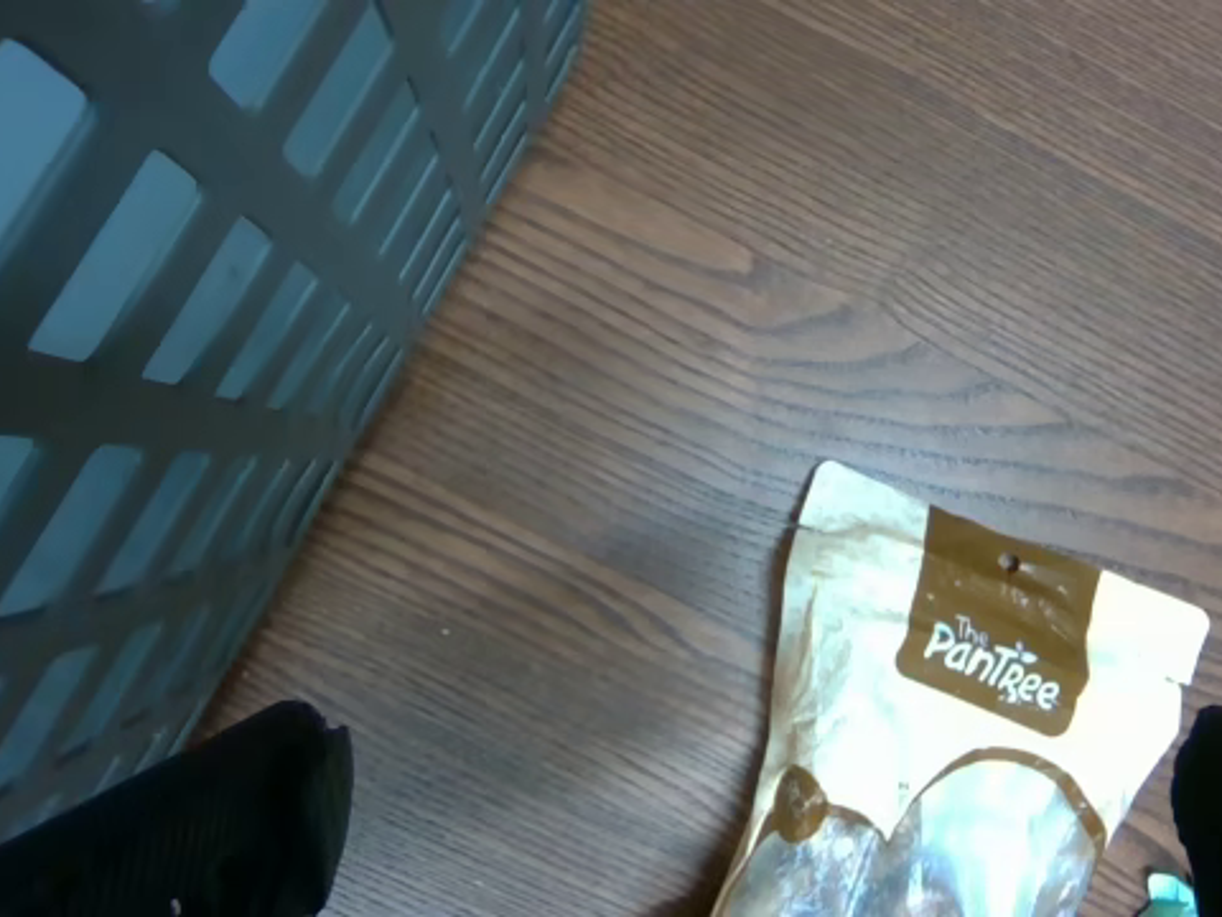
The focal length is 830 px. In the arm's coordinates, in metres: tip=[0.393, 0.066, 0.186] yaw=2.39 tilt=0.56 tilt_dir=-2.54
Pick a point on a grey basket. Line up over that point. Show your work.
Grey basket: at (146, 281)
Spot straight below the gripper: (656, 606)
Offset right in the picture ≈ -0.078 m
Offset up in the picture ≈ 0.059 m
Picture right, in the arm's axes = (cos(yaw), sin(yaw)) = (cos(2.39), sin(2.39)) = (-0.731, 0.683)
Picture up, in the arm's axes = (-sin(yaw), cos(yaw)) = (-0.683, -0.731)
Move = offset right * picture right + offset up * picture up = -0.078 * (-0.731, 0.683) + 0.059 * (-0.683, -0.731) = (0.017, -0.096) m
Target = tip + move = (0.393, 0.066) + (0.017, -0.096) = (0.410, -0.030) m
Length of the move = sqrt(0.017^2 + (-0.096)^2) = 0.097 m
Lined up before the move (within 0.02 m)? 0.097 >= 0.02, so no
